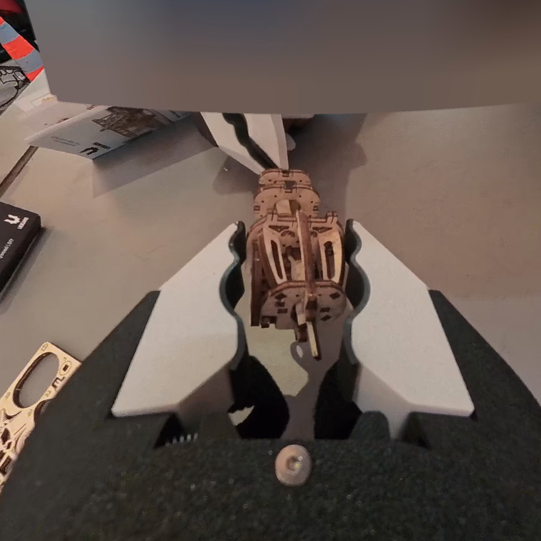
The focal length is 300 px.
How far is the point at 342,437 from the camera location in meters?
0.147

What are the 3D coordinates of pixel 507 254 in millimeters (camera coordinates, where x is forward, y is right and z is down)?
(158, 136, -10)

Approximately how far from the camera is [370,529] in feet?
0.143

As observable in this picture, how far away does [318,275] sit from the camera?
0.123m

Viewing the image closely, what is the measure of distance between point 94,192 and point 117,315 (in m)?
0.172

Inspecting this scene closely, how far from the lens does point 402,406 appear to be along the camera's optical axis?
0.062 meters

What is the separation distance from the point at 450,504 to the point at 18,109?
2.532 feet

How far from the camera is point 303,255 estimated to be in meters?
0.114

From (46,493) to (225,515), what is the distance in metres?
0.031

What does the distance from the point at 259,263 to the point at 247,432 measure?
3.81 inches

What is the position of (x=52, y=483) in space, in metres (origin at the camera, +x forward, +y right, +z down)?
(0.057, -0.036, 0.036)

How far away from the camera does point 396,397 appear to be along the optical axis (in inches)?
2.49

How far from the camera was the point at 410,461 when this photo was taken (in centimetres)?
5.0

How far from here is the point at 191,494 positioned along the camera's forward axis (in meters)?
0.050

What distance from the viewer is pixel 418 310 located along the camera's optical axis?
8.3 cm

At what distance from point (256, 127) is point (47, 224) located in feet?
0.922

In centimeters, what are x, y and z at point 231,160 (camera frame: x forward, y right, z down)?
(28.7, -3.5, -10.7)

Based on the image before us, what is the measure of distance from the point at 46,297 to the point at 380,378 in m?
0.298
